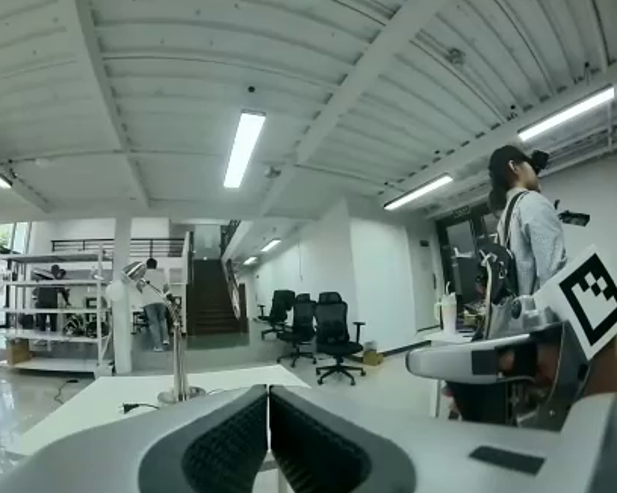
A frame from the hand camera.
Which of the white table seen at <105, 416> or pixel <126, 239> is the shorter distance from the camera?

the white table seen at <105, 416>

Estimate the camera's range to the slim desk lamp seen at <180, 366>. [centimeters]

about 52.4 centimeters

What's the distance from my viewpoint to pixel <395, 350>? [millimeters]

about 3786 millimeters

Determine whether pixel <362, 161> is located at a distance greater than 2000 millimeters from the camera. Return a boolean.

true

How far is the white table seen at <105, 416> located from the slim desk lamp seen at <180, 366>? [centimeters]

about 25.9 centimeters

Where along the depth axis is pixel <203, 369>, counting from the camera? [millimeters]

about 3143 millimeters

